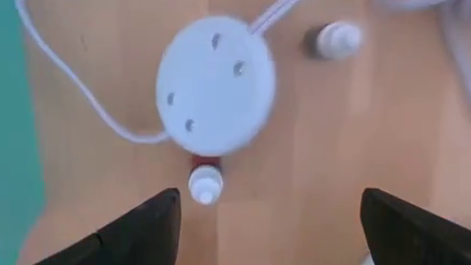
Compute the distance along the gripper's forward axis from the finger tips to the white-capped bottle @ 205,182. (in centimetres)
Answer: 6.5 centimetres
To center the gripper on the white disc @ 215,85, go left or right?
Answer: left
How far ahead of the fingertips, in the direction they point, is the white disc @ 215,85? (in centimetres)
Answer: 7.1 centimetres
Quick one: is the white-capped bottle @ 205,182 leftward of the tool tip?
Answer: yes
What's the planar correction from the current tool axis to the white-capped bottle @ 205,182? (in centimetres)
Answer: left by 2.5 centimetres, then down by 2.2 centimetres
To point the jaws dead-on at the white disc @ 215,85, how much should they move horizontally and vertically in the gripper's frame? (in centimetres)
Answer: left by 1.9 centimetres, then up by 2.7 centimetres
